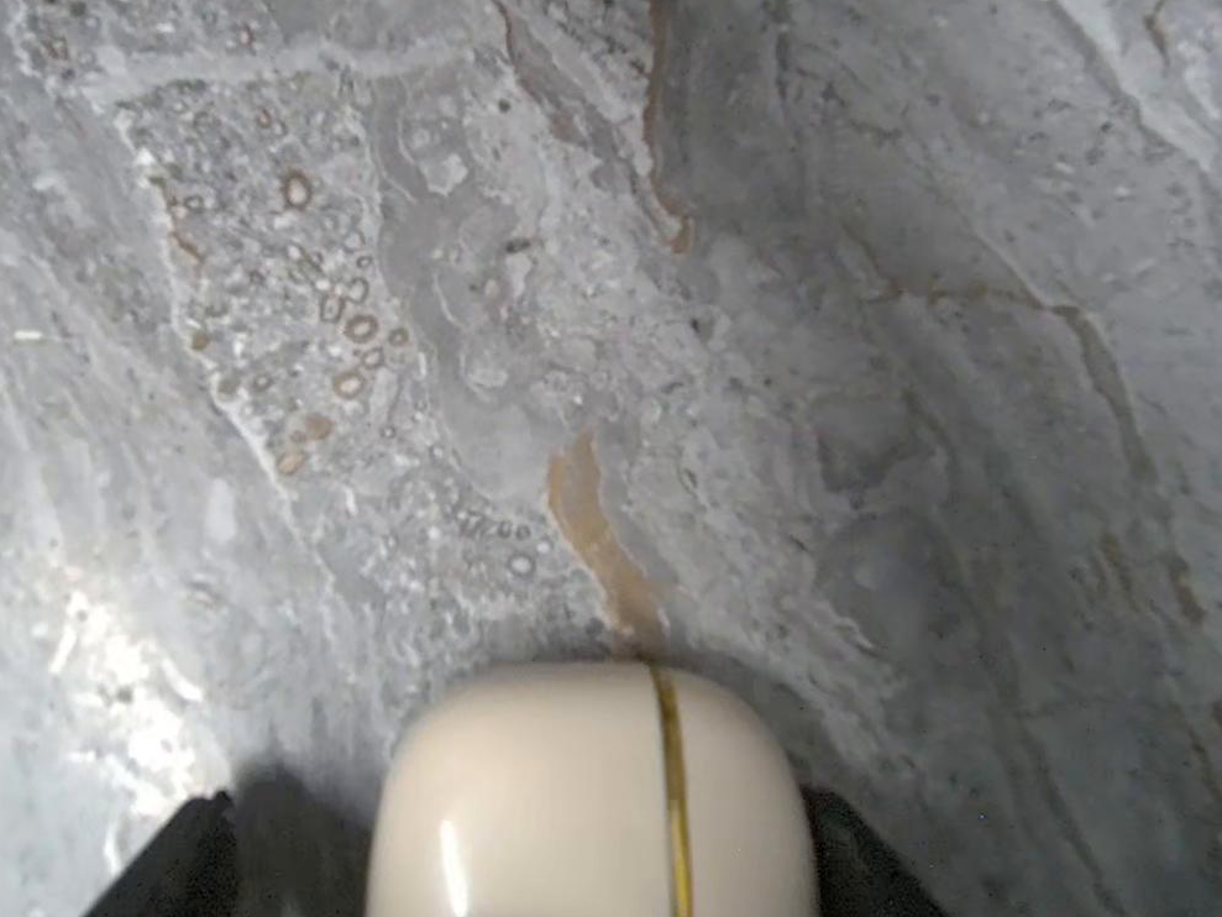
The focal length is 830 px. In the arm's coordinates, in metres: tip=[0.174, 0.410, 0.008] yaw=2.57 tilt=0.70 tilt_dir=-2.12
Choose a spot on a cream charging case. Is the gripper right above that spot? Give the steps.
Cream charging case: at (592, 885)
Spot straight below the gripper: (500, 846)
Gap right in the picture ≈ 0.009 m
Gap up in the picture ≈ 0.002 m
Picture right, in the arm's axes = (cos(yaw), sin(yaw)) = (cos(2.57), sin(2.57)) = (-0.841, 0.541)
Picture up, in the arm's axes = (-sin(yaw), cos(yaw)) = (-0.541, -0.841)
Move = gap right × picture right + gap up × picture up = 0.009 × (-0.841, 0.541) + 0.002 × (-0.541, -0.841) = (-0.009, 0.003) m
Goal = tip + move = (0.174, 0.410) + (-0.009, 0.003) = (0.165, 0.413) m
Length of the move = √((-0.009)² + 0.003²) = 0.009 m
Lined up (within 0.02 m)? 0.009 < 0.02, so yes
